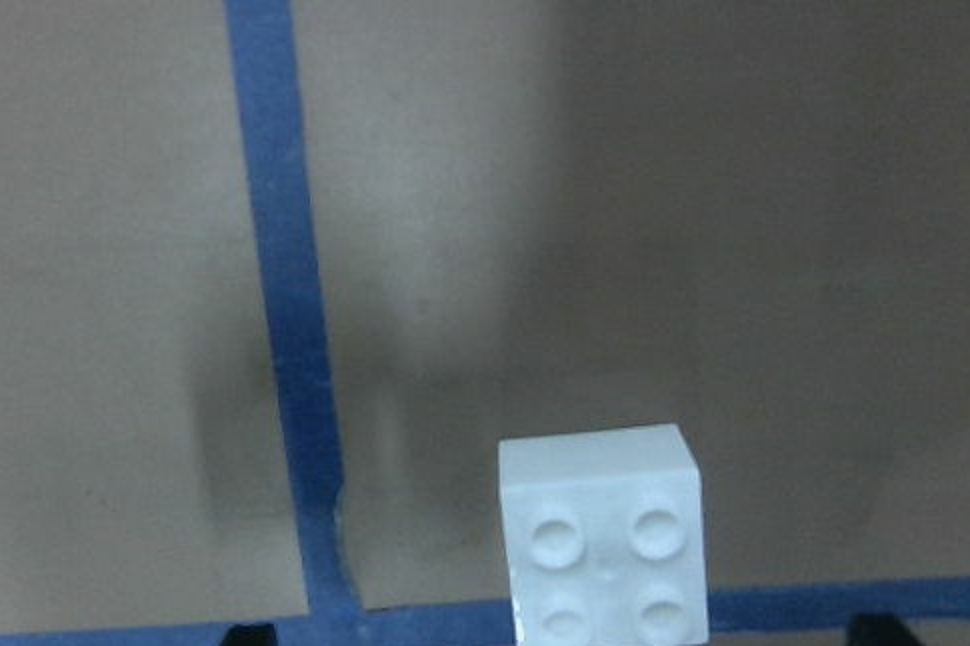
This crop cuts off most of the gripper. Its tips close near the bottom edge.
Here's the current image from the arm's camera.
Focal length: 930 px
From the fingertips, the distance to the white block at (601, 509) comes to 2.9 cm.
